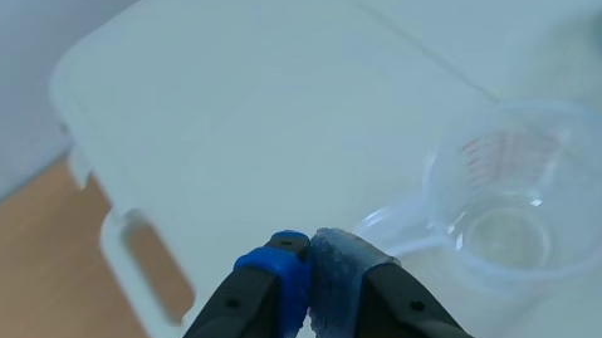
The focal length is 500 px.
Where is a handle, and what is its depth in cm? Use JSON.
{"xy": [400, 229], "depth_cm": 23.8}
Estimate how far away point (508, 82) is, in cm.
35.0
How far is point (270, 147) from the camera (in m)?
0.376
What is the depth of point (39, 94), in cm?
65.5
